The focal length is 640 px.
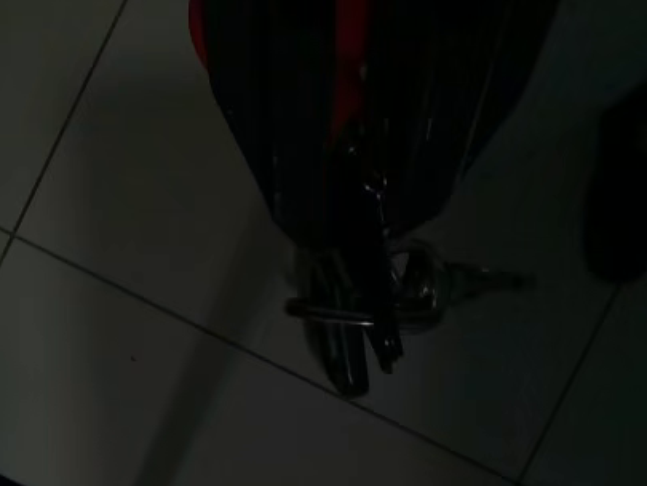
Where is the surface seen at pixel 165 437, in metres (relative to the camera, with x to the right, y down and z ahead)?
(-0.173, 0.212, 0.671)

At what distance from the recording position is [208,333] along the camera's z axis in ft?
2.210

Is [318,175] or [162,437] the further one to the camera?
[162,437]

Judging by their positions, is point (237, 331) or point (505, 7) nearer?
point (505, 7)

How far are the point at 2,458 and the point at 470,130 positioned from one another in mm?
741

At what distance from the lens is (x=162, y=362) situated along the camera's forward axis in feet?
2.205

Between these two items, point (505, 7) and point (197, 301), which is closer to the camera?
point (505, 7)

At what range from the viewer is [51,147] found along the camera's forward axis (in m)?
0.673

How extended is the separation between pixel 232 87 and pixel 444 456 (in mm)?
666

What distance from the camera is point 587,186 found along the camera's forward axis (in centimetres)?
67.4

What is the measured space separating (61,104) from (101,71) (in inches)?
2.16

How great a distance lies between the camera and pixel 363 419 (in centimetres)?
67.4

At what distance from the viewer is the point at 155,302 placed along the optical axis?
26.49 inches

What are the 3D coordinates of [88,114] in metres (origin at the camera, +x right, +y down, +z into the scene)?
(-0.247, -0.134, 0.674)

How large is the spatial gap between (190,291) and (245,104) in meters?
0.618

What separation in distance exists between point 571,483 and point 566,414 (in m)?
0.078

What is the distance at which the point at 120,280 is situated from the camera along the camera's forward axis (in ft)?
2.205

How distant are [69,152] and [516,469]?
58.8cm

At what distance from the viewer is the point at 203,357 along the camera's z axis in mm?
673

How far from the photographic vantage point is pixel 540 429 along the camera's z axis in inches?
26.66

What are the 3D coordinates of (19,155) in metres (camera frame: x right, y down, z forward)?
(-0.321, -0.092, 0.670)
